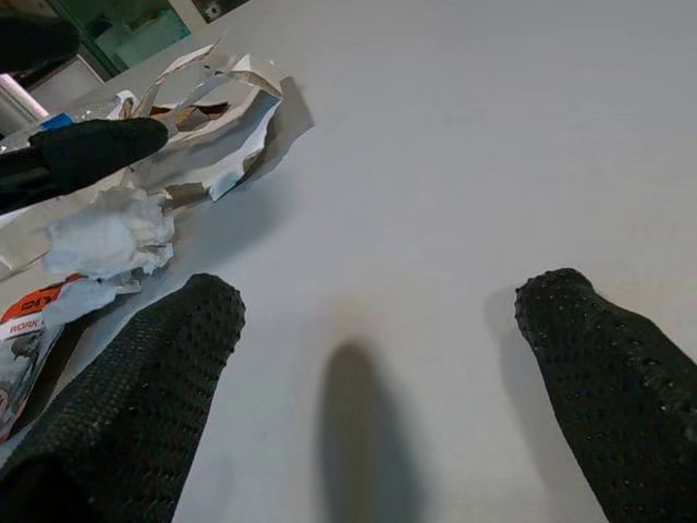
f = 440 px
[request] how about the surface at (240,302), is it farther than 4.2 centimetres from the camera
(Y/N)
[reply] Y
[request] Is it the case that the surface at (175,231) is closer to the camera than the surface at (616,363)? (Y/N)
[reply] N
[request] how far the surface at (464,191) from the surface at (487,499)
Report lengths in cm.
[reply] Estimated: 10 centimetres.
[request] Which object, the surface at (464,191) or the surface at (227,213), has more distance to the camera?
[reply] That's the surface at (227,213).
[request] what depth is the surface at (570,435) at
Report lengths in cm.
[reply] Looks like 8 centimetres.
[request] Can you tell how far the surface at (487,499) is from the camera in cm?
[reply] It's roughly 9 centimetres from the lens.
